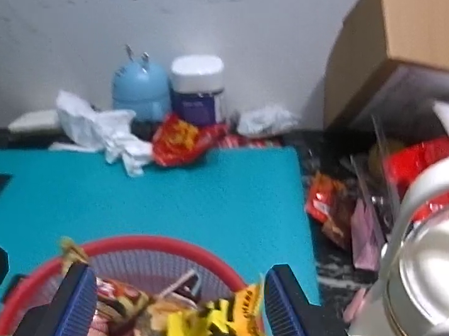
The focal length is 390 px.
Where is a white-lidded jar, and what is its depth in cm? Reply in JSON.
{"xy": [197, 75], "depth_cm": 47.7}
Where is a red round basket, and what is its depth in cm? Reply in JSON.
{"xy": [148, 262], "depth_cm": 29.5}
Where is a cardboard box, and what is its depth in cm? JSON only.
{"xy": [445, 29], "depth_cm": 26.8}
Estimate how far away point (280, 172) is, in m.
0.43
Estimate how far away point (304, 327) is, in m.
0.09
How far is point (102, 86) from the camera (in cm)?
57.4
